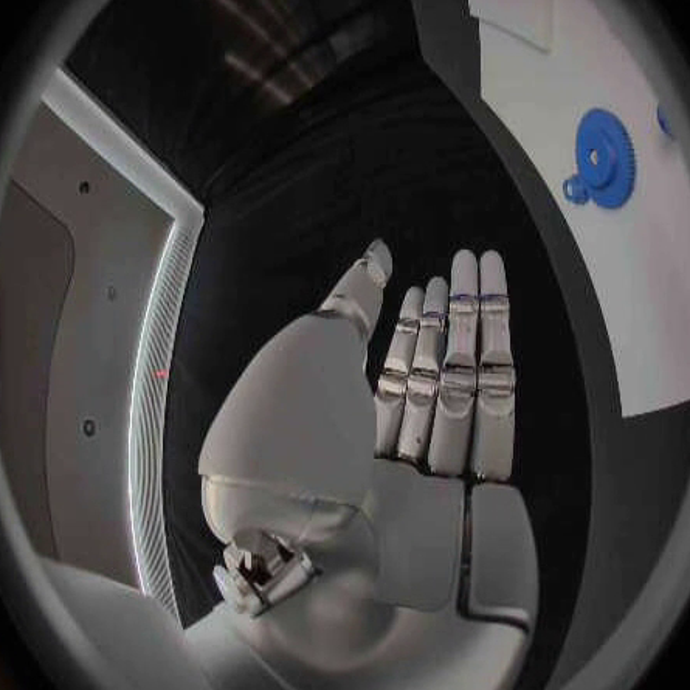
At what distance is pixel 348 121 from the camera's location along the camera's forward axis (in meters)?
0.926

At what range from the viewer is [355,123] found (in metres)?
0.899

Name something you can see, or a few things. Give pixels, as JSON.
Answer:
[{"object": "blue gear", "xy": [603, 154]}]

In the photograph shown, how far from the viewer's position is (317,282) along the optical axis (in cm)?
76.8

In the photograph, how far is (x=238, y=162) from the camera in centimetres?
124.3

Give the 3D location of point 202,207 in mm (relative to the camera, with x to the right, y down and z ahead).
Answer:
(-1204, -910, 1368)

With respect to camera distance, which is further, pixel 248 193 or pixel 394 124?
pixel 248 193

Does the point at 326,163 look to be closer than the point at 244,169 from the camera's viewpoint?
Yes

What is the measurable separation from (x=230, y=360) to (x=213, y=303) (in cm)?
35.3

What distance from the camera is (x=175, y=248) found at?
1.192 metres

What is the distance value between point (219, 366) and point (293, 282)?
501mm

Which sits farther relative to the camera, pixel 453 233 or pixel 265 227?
pixel 265 227

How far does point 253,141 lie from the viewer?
3.776 feet

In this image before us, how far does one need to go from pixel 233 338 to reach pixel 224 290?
0.885ft

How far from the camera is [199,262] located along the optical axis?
122.8 centimetres

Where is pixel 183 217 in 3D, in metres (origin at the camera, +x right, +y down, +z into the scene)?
(-1.281, -0.786, 1.245)

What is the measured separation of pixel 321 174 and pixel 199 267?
98.4cm

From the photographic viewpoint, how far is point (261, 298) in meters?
0.874
